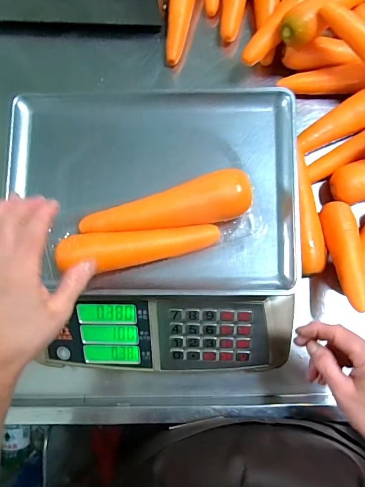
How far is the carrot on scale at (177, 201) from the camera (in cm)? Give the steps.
Opposite edges: (80, 232), (250, 183)
Physical span ≈ 19.7 cm
Span in the image = √((250 − 80)² + (232 − 183)²) = 177 px
Focal length ≈ 350 px
Distance from the camera = focal length × physical span / span in the image = 350 × 19.7 / 177 = 39.0 cm
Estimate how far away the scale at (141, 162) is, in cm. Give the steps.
Opposite edges: (7, 192), (297, 192)
Physical span ≈ 36.1 cm
Span in the image = 297 − 7 = 290 px
Distance from the camera = focal length × physical span / span in the image = 350 × 36.1 / 290 = 43.6 cm
